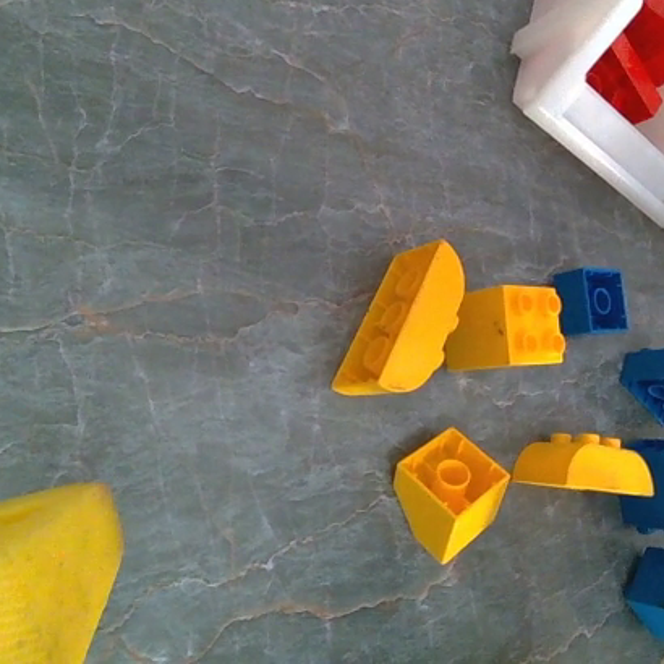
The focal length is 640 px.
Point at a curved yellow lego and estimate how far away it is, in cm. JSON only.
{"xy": [591, 462], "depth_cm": 27.4}
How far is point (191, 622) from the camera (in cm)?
19.2
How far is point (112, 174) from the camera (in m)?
0.20
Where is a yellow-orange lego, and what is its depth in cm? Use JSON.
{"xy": [451, 486], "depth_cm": 23.6}
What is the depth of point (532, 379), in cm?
30.7
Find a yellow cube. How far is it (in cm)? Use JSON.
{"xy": [509, 327], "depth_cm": 24.8}
